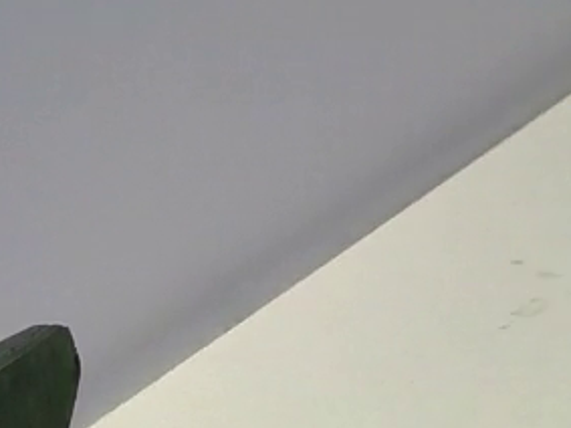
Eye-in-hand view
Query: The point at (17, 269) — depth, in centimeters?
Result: 72.6 centimeters
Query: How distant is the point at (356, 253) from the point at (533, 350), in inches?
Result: 9.1 inches
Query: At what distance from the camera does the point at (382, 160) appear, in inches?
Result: 31.7 inches
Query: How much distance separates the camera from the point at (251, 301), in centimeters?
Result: 81.0 centimeters
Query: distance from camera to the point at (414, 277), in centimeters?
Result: 68.5 centimeters
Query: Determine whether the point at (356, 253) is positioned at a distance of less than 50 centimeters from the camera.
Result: No
